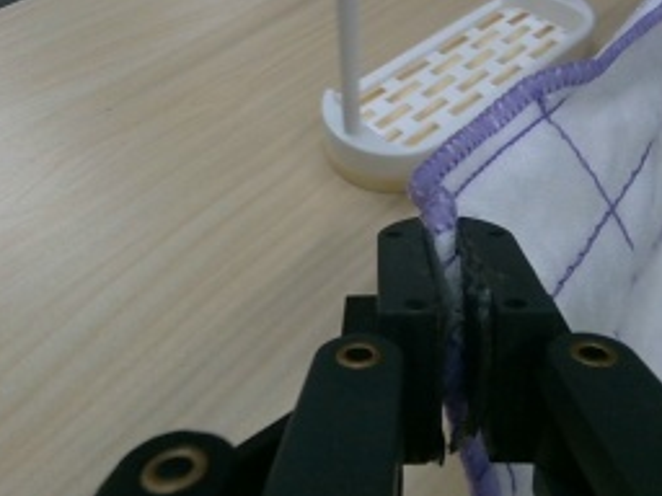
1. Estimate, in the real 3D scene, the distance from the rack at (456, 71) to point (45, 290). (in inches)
8.3
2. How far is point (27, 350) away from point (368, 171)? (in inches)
5.8
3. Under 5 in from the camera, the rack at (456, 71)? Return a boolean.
false
